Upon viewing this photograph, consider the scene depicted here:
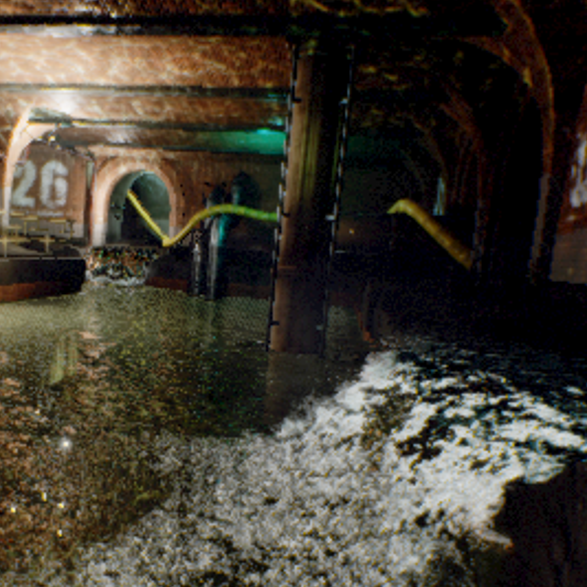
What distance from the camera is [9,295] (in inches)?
748

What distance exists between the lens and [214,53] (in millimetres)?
14991

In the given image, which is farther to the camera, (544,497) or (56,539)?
(56,539)

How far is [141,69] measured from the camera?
625 inches

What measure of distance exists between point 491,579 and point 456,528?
2.35 meters

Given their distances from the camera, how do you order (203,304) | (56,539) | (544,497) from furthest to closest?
(203,304)
(56,539)
(544,497)

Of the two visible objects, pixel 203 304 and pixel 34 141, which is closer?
pixel 34 141

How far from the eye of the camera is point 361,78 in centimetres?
1593

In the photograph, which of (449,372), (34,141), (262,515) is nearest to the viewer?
(449,372)

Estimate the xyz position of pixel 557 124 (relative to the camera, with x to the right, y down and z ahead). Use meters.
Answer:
(3.65, -2.38, 11.45)

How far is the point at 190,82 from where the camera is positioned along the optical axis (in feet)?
53.9

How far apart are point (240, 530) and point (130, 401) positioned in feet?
38.1

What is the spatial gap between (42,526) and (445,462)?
11280mm

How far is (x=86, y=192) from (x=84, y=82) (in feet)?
52.3

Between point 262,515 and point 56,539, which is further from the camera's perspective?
point 262,515

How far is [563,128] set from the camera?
1146 cm

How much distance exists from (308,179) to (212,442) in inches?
416

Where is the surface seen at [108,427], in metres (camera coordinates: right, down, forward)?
(-5.97, 4.33, 21.59)

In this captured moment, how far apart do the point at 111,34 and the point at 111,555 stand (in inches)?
374

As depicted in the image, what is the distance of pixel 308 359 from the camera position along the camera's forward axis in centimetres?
1443

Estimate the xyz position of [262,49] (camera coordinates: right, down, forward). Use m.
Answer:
(-0.76, -4.81, 14.65)

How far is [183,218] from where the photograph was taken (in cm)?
3177

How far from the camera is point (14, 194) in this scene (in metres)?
32.1
